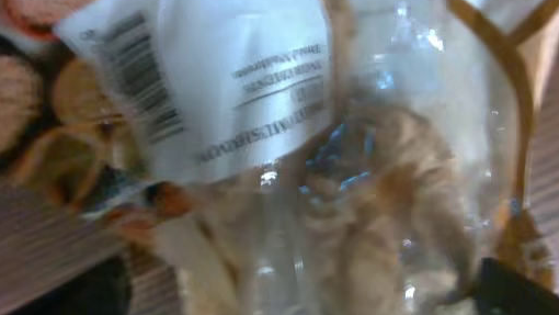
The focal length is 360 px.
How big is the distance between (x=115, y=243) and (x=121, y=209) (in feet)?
0.054

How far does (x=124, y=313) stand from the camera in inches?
3.84

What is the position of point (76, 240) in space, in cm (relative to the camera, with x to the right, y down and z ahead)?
(-5.6, 2.3, 10.2)

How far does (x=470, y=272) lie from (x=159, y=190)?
7.9 cm

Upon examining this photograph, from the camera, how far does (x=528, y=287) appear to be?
0.238 ft

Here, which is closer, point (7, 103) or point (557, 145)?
point (7, 103)

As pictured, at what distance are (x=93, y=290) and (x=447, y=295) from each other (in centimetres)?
8.3

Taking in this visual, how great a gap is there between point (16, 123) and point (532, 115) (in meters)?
0.138

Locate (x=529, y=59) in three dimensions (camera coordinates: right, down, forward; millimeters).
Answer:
(72, -28, 96)

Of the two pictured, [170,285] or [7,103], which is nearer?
[7,103]

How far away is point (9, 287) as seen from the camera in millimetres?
103

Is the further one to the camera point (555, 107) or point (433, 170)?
point (555, 107)

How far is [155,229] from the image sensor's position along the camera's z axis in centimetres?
9.2

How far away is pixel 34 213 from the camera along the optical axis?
99 mm

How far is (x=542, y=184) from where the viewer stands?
0.367ft

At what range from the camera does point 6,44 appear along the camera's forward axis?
3.32 inches

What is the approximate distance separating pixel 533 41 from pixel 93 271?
0.428ft

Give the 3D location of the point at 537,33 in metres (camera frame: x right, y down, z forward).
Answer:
(0.074, -0.036, 0.096)

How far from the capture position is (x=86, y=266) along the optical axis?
0.340 ft

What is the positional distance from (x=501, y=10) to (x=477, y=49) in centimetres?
1.4

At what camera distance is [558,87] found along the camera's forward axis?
0.105m
